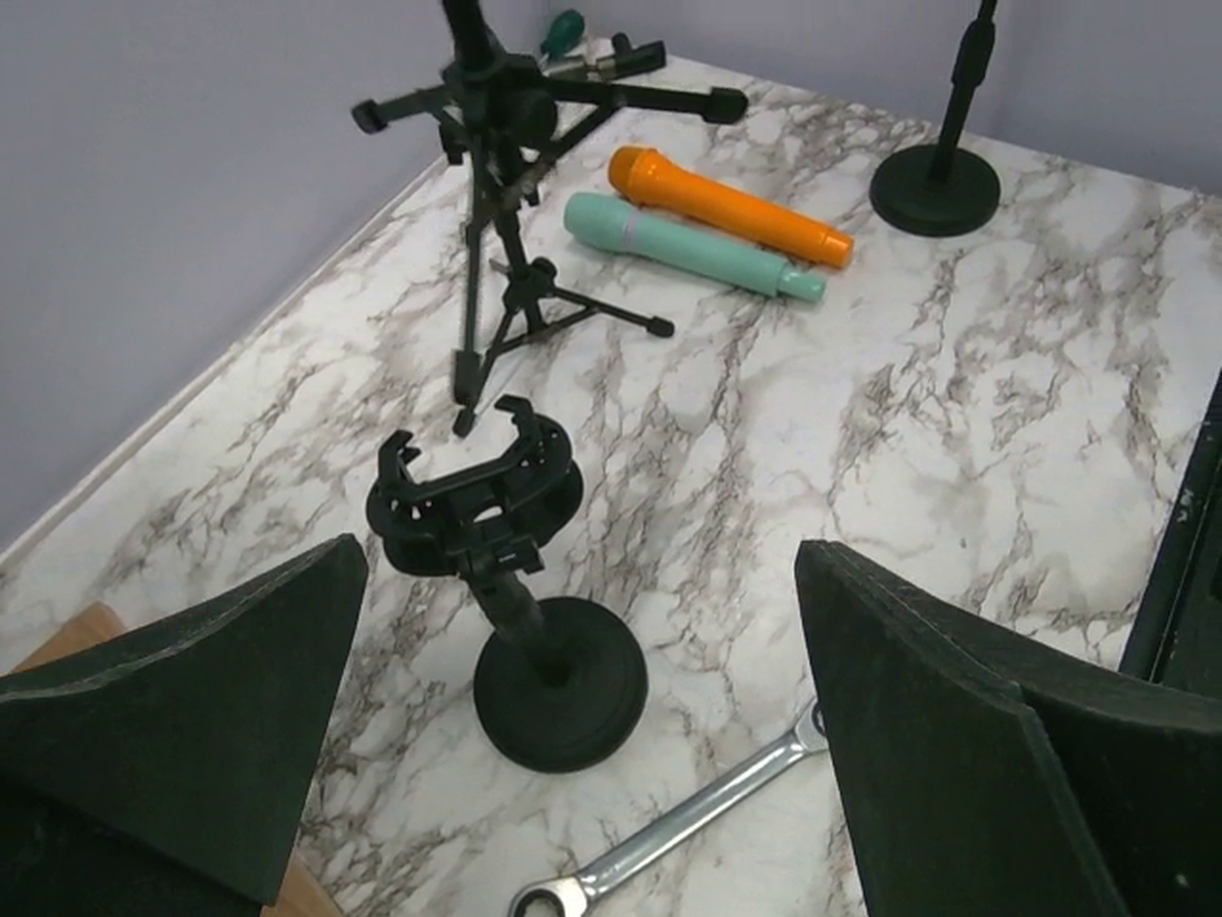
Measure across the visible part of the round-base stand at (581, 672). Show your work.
Real size ≈ 10.7 cm
Endpoints: (491, 738), (632, 636)
Size in pixels = √((632 − 491)² + (738 − 636)²) = 174 px
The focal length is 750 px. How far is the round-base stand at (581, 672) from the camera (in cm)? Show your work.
Depth = focal length × real size ÷ size in pixels = 750 × 10.7 ÷ 174 = 46.1 cm
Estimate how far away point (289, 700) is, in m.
0.11
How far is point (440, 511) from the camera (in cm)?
34.7
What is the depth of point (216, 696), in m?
0.09
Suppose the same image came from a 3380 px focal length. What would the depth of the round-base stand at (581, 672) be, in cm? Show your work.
Depth = focal length × real size ÷ size in pixels = 3380 × 10.7 ÷ 174 = 207.9 cm
